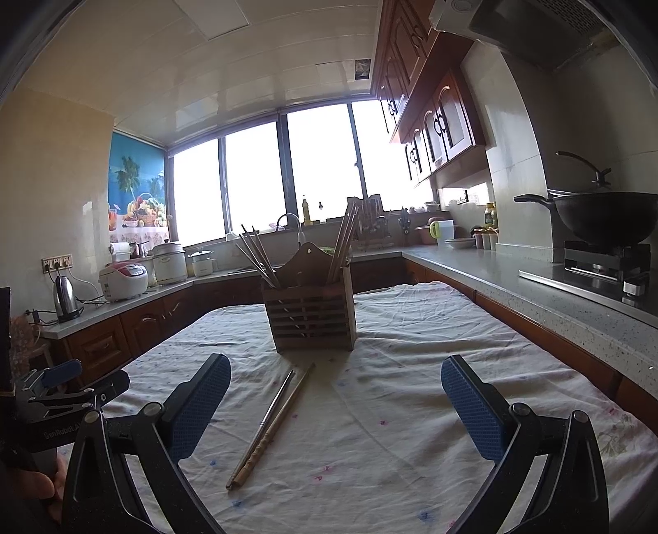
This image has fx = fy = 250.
**Question:** Estimate the distance from the camera to the surface at (546, 224).
**Answer:** Around 517 mm

**Question:** What's nearer the camera in this picture, the surface at (399, 439) or the surface at (195, 240)?
**Answer:** The surface at (399, 439)

**Question:** I'd like the distance from the camera to the surface at (337, 479).
**Answer:** Around 151 mm

**Question:** Camera distance of the surface at (334, 147)?
**Answer:** Around 1908 mm

